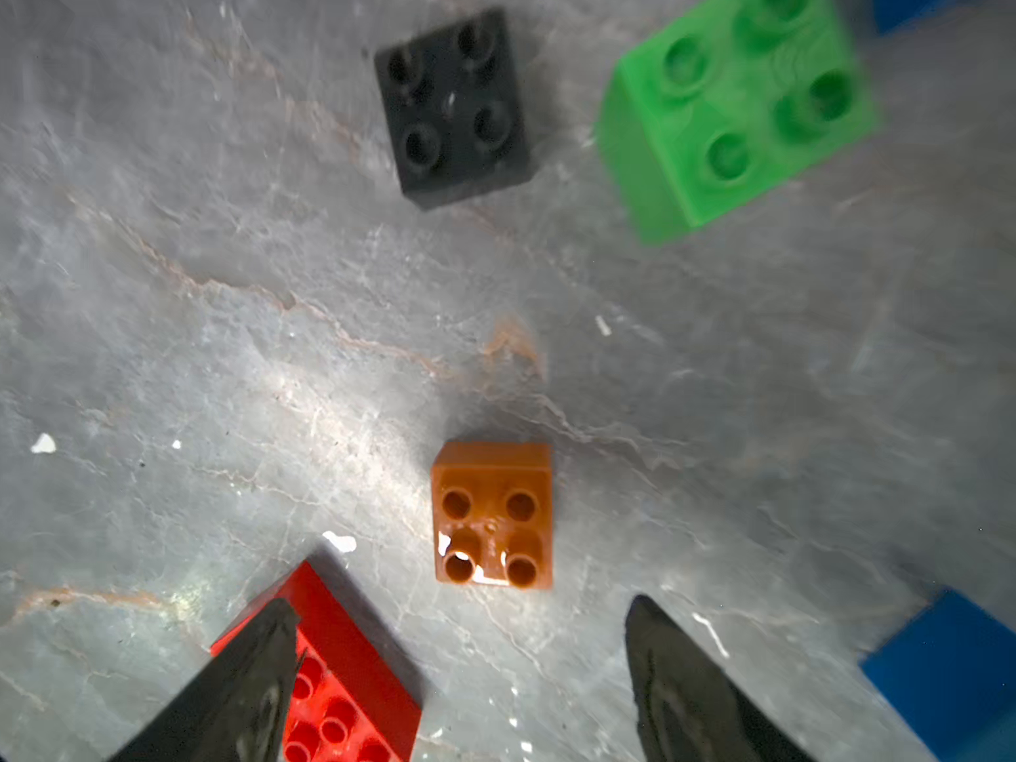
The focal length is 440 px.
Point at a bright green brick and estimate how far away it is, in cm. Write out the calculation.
Location: (736, 104)
Edge pixels: (682, 17), (777, 185)
Apparent size = √((777 - 682)² + (185 - 17)²) = 193 px
Physical size ≈ 3.1 cm
Depth = focal length × physical size / apparent size = 440 × 3.1 / 193 = 7.1 cm
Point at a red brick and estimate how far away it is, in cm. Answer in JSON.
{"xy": [347, 690], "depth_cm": 13.2}
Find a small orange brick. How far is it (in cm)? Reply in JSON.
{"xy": [490, 513], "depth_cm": 11.4}
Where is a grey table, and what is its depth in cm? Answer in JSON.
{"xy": [116, 316], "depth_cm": 14.7}
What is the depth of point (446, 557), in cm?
11.5
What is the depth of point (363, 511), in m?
0.143
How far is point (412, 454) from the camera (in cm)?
13.7
